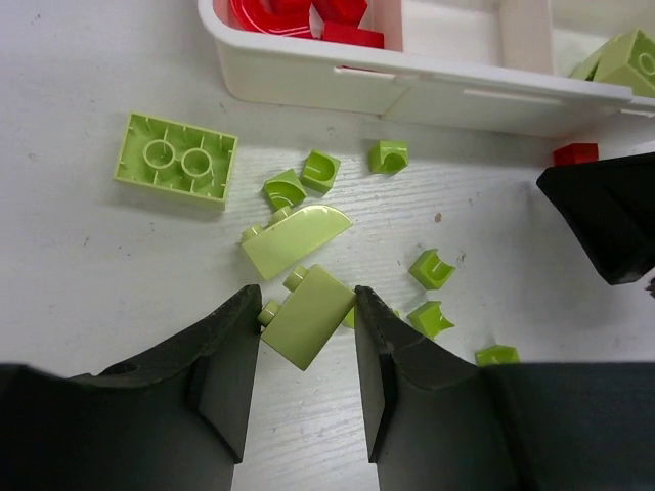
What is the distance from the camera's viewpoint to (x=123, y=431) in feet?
0.17

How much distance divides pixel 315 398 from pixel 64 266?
5.20 inches

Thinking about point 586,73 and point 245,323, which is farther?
point 586,73

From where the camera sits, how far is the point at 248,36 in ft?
0.48

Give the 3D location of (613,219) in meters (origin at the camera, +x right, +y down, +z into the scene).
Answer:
(0.140, -0.016, 0.196)

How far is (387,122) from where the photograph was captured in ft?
0.74

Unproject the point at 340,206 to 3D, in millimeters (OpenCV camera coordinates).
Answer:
(5, -24, 214)

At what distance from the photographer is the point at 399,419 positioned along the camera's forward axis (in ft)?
0.21

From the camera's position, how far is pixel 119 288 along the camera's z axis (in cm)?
18.3

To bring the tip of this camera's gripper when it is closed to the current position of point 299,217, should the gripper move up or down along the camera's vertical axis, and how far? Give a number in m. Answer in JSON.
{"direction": "up", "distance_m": 0.031}

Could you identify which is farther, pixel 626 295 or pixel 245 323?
pixel 626 295

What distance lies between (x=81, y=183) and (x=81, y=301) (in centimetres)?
5.4

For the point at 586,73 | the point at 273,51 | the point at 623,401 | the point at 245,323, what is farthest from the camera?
the point at 586,73

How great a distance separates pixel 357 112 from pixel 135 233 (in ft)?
0.42

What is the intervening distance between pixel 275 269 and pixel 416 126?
0.408 ft

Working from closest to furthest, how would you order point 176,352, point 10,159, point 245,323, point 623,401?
point 623,401 < point 176,352 < point 245,323 < point 10,159

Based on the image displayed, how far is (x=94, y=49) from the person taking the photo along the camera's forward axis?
192 mm

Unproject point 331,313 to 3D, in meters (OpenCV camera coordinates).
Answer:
(0.000, 0.022, 0.143)

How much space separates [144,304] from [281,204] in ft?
0.26

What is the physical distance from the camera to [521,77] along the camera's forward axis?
6.91 inches

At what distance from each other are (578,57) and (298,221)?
9.26 inches

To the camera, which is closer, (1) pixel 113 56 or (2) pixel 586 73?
(1) pixel 113 56

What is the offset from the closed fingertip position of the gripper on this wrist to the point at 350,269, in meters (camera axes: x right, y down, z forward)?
(0.017, -0.007, 0.063)

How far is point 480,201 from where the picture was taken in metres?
0.24

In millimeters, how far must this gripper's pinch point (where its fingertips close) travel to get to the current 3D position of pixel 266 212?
70

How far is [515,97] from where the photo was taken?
190 mm

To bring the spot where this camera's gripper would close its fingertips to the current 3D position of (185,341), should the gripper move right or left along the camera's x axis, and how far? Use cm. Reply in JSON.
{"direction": "left", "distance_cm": 2.7}
